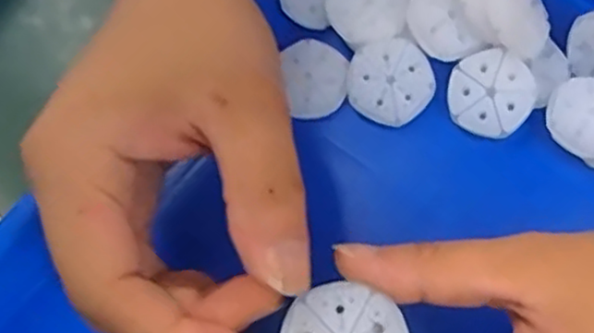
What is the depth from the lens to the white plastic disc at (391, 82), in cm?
31.4
